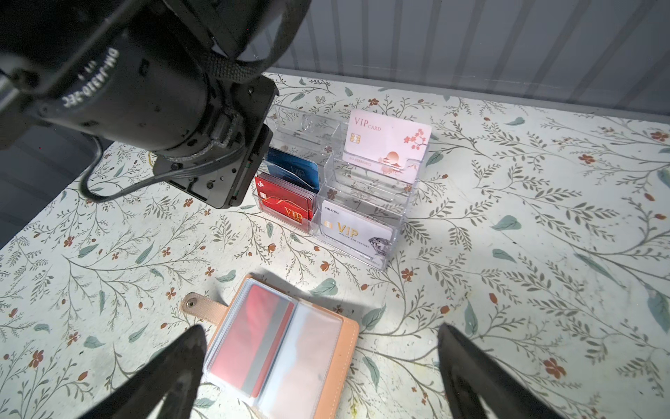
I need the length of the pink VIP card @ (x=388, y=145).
87mm
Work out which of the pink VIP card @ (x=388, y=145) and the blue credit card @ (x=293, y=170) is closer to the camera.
The pink VIP card
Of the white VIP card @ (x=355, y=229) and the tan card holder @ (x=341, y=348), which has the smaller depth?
The tan card holder
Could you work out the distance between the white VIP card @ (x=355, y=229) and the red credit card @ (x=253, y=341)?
153mm
